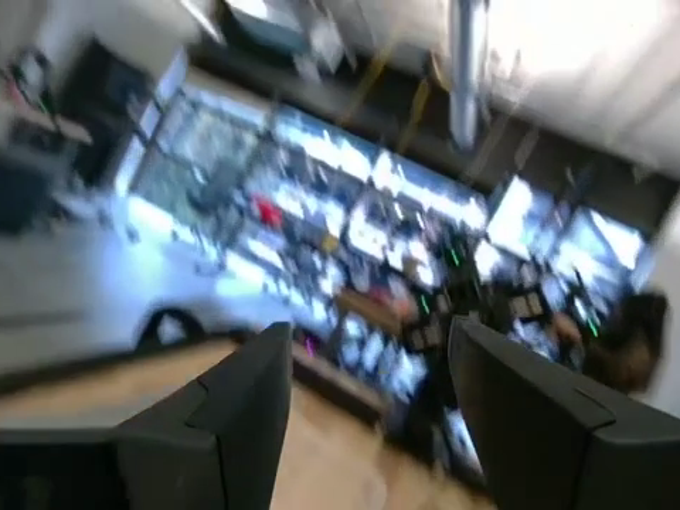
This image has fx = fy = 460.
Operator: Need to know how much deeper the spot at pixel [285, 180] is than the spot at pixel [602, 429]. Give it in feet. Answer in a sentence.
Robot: It's 14.0 feet farther away.
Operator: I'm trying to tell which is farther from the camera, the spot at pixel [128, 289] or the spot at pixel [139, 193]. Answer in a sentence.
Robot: The spot at pixel [139, 193] is farther.
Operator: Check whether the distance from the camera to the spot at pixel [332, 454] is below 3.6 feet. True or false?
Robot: True.
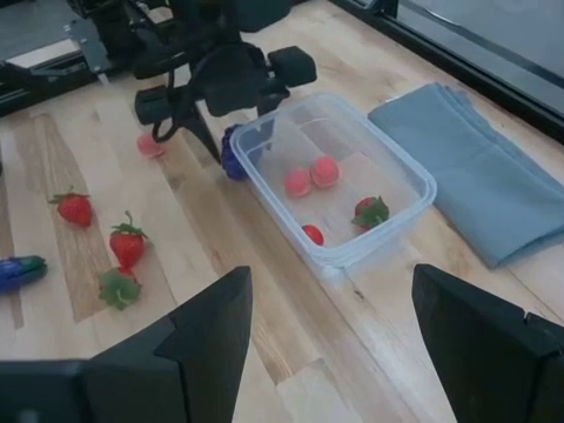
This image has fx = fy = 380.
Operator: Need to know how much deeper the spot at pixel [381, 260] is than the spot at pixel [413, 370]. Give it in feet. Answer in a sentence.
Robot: It's 0.2 feet farther away.
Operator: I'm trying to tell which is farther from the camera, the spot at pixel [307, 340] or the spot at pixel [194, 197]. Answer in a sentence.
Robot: The spot at pixel [194, 197] is farther.
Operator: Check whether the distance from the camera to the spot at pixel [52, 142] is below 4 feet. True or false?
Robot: True.
